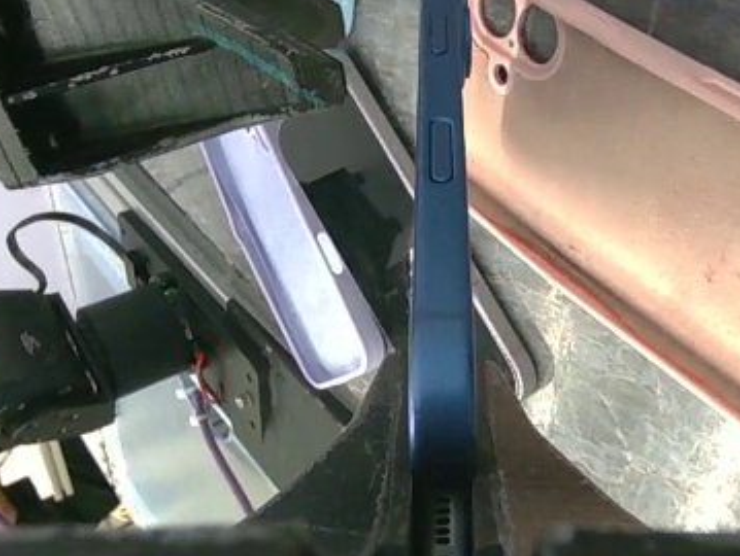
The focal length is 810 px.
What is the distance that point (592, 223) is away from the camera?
0.731 feet

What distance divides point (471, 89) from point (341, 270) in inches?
4.83

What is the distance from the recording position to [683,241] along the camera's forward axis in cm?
19.9

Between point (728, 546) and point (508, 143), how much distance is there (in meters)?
0.215

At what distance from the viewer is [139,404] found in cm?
80.3

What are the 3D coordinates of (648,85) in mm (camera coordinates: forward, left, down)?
(191, -68, -47)

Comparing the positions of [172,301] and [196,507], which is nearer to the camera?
[172,301]

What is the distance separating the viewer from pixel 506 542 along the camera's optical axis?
6.9cm

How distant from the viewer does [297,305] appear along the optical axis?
0.404m

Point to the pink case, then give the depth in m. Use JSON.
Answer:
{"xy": [712, 264], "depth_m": 0.194}

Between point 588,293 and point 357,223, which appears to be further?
point 357,223

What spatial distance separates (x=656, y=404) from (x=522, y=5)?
121mm

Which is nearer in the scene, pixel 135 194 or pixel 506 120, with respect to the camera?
pixel 506 120

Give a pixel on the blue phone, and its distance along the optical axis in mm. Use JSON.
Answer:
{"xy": [438, 285], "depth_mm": 103}

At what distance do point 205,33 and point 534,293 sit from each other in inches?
5.02

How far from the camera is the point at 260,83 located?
8.39 inches

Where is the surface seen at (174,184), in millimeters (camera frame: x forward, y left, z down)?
(508, 119, -58)

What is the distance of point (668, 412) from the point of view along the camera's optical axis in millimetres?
227

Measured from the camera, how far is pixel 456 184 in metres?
0.118
